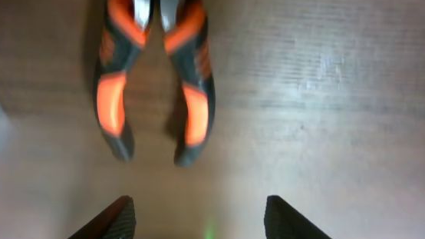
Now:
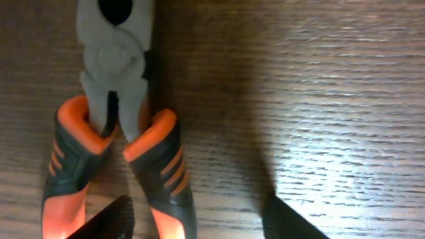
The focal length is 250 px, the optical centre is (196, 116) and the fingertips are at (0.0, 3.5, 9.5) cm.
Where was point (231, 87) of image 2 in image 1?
out of view
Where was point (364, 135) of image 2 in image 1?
[357, 28]
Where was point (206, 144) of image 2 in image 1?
[225, 36]
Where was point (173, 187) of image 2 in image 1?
[202, 73]
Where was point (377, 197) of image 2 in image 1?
[355, 80]
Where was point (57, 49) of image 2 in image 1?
out of view
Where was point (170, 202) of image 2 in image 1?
[200, 82]
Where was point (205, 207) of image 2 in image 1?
[220, 90]
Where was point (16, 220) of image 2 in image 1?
[64, 104]
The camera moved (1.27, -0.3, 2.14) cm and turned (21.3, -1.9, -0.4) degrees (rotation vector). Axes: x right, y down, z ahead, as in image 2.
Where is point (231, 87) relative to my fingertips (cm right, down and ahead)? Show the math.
In image 1: out of view, so can't triangulate
Depth by eye ≈ 7.8 cm
Right of the camera = (x − centre x) × depth / focal length = (231 − 196) × 7.8 / 250 = 1.1 cm
Down from the camera = (y − centre y) × depth / focal length = (87 − 116) × 7.8 / 250 = -0.9 cm
Offset = (right, down, depth) − fingertips = (1.1, -0.9, 7.8) − (0.0, 3.5, 9.5) = (1.1, -4.4, -1.7) cm
Would closing now pinch that exact spot? no
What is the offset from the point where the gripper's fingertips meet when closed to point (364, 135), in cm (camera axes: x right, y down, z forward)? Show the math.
In image 1: (357, 28)
Lens distortion: small, but the point shifts too little to triangulate reliably
Depth by eye ≈ 8.1 cm
Right of the camera = (x − centre x) × depth / focal length = (364 − 196) × 8.1 / 250 = 5.4 cm
Down from the camera = (y − centre y) × depth / focal length = (135 − 116) × 8.1 / 250 = 0.6 cm
Offset = (right, down, depth) − fingertips = (5.4, 0.6, 8.1) − (0.0, 3.5, 9.5) = (5.4, -2.9, -1.4) cm
Would closing now pinch that exact spot? no
